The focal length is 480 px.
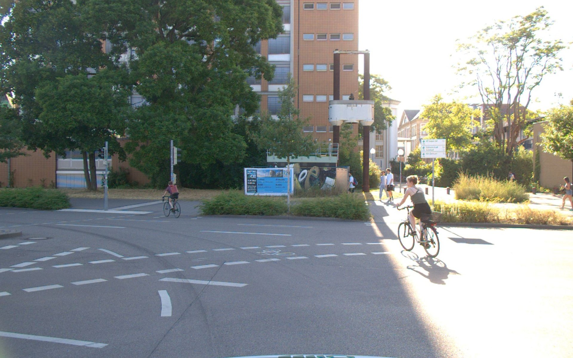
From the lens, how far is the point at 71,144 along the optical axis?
3629cm

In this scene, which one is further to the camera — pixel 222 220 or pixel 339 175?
pixel 339 175

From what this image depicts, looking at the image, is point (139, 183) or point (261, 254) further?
point (139, 183)

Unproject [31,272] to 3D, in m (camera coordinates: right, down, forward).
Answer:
(-4.54, 1.61, 8.43)

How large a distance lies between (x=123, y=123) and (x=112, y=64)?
6.91 meters

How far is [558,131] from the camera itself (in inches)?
788

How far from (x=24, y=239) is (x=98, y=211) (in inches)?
503

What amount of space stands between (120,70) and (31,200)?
40.1 ft

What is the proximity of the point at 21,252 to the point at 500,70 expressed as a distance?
49.3m

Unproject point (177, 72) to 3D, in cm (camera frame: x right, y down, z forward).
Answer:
(-763, -660, 3231)

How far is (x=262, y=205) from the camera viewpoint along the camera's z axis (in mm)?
22133

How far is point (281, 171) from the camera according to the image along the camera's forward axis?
31.6 meters

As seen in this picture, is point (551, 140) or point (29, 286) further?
point (551, 140)

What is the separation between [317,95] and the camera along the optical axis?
59862 millimetres

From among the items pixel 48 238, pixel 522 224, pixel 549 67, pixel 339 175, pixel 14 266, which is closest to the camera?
pixel 14 266

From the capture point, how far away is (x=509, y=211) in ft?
66.6

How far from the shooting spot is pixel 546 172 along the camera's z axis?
4035cm

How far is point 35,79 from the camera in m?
30.8

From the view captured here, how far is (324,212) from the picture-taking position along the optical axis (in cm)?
2152

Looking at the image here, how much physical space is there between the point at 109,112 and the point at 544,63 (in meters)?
41.1

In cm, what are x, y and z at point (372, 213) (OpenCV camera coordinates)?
(382, 169, 2269)

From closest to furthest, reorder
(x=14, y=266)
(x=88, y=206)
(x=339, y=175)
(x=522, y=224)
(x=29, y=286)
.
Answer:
(x=29, y=286), (x=14, y=266), (x=522, y=224), (x=88, y=206), (x=339, y=175)

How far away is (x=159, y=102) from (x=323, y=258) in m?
26.4
